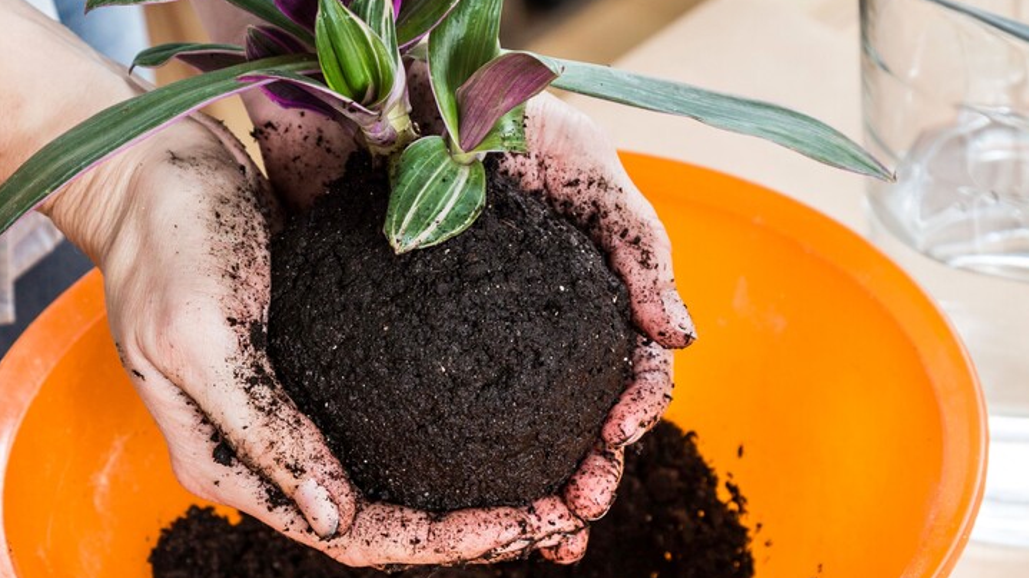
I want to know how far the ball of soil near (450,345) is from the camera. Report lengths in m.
approx. 0.640 m
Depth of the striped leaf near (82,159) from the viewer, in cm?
approx. 57.7 cm
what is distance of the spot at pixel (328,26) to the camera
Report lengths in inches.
approx. 23.4 in
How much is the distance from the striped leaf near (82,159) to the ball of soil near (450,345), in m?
approx. 0.126 m
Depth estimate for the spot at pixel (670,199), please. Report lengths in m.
approx. 0.775 m
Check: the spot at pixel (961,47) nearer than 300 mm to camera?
no
